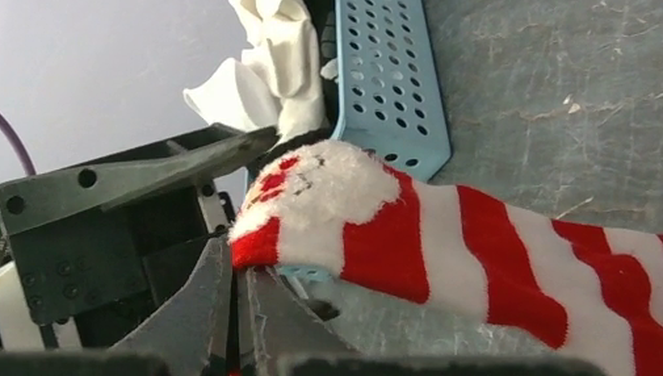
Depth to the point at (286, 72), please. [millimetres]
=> 427 mm.
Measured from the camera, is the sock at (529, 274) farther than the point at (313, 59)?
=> No.
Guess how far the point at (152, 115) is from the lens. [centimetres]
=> 76 cm.
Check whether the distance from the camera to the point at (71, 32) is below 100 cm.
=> Yes.
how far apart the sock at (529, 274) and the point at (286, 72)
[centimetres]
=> 31 cm.
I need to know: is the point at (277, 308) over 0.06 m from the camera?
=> Yes.
